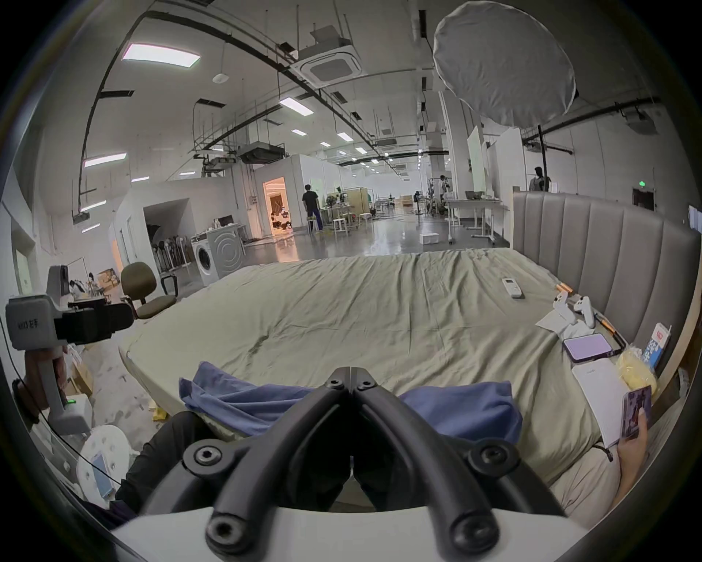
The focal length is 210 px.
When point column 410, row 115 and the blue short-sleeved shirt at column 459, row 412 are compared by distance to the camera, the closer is the blue short-sleeved shirt at column 459, row 412.
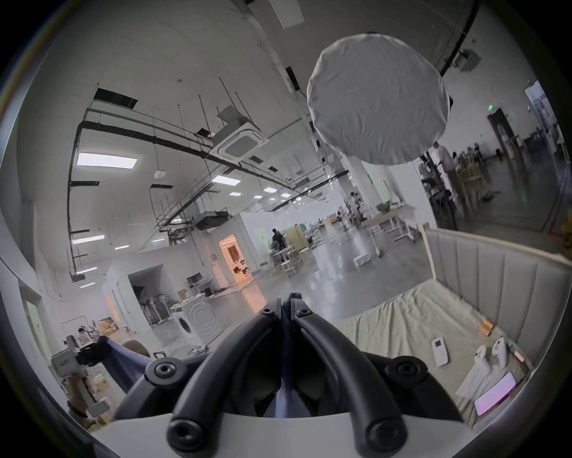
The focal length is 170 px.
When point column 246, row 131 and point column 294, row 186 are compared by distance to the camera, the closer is point column 246, row 131.
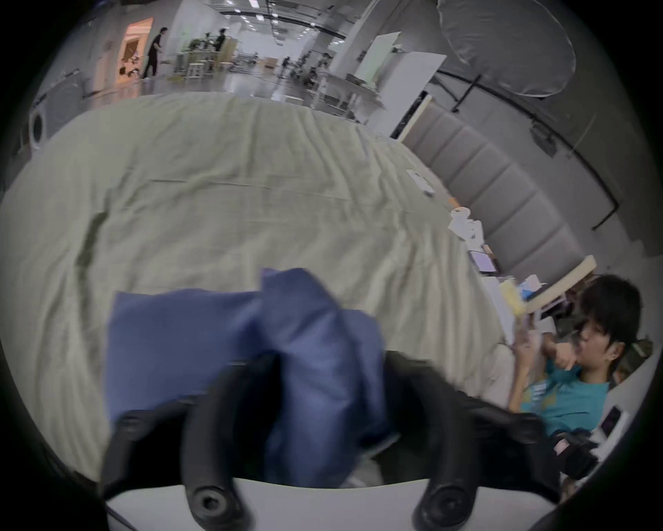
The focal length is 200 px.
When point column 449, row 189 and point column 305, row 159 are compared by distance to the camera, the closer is point column 305, row 159.
